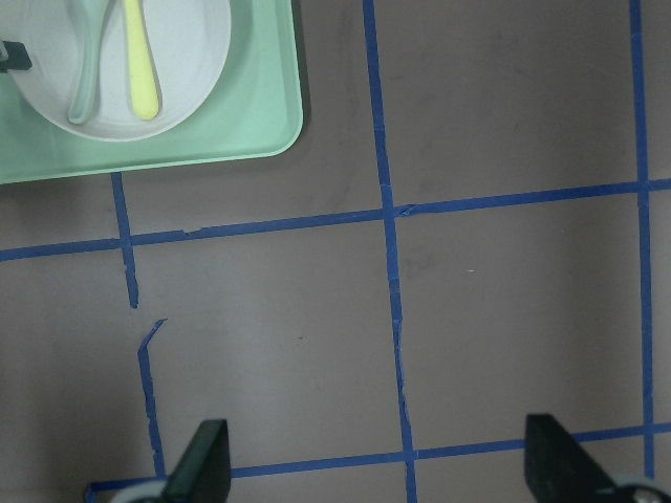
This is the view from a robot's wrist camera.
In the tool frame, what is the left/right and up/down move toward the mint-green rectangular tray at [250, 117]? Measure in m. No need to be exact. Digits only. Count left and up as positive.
[0.09, 0.15]
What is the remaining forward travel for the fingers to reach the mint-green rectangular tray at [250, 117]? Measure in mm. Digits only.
291
